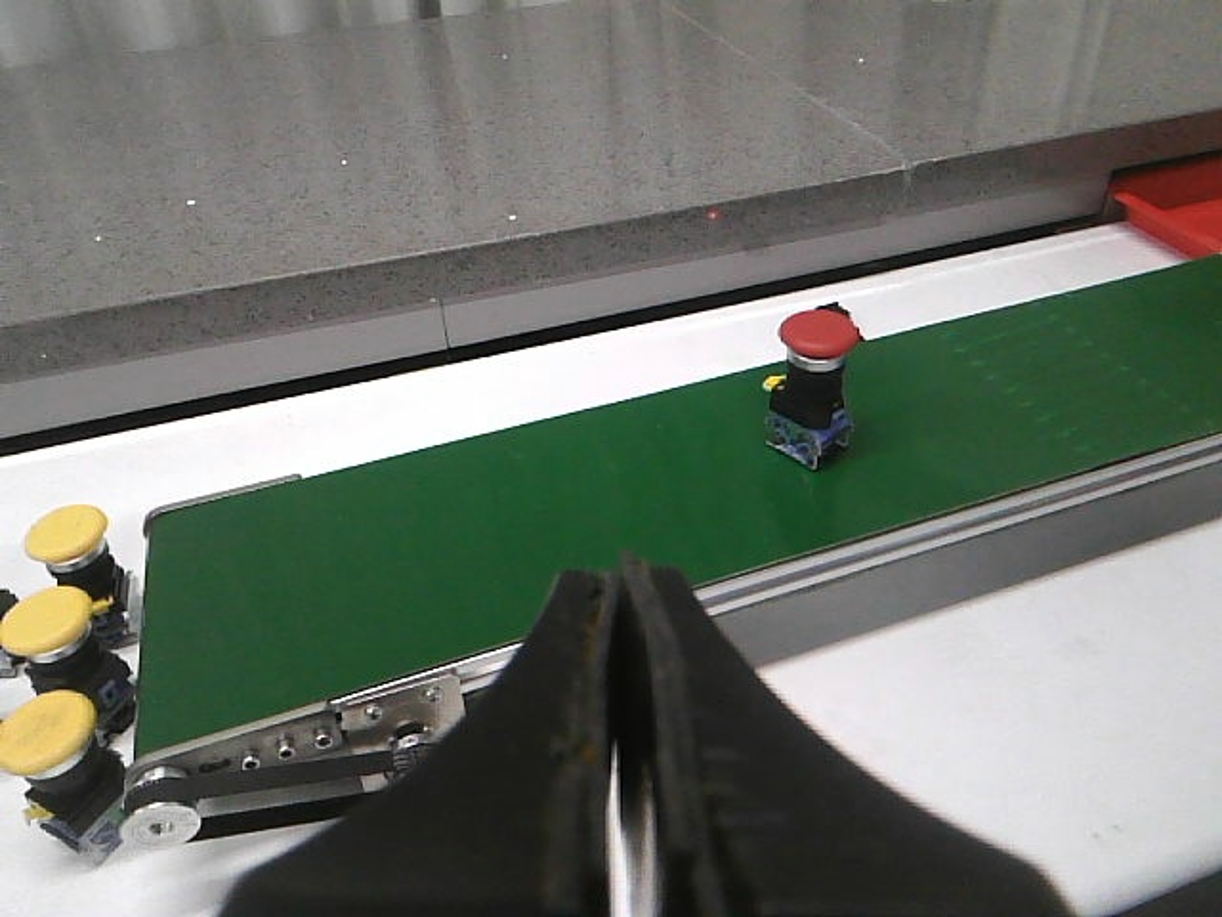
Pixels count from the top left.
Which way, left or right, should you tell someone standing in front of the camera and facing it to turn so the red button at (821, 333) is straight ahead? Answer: left
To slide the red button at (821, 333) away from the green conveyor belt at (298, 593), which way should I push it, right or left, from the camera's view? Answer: right
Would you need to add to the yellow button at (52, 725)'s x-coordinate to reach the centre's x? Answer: yes
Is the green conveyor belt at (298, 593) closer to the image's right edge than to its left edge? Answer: no
